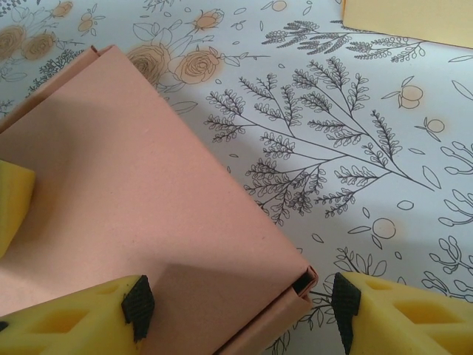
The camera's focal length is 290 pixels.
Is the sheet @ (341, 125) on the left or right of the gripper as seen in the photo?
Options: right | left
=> right
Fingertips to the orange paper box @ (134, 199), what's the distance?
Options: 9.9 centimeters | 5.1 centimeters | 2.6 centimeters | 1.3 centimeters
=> 5.1 centimeters
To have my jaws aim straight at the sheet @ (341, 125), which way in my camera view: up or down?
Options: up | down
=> up
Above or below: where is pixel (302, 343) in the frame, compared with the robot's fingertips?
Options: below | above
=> below
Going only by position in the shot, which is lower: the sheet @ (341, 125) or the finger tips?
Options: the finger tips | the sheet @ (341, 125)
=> the finger tips
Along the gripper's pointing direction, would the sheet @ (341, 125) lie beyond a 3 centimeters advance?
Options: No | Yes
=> Yes
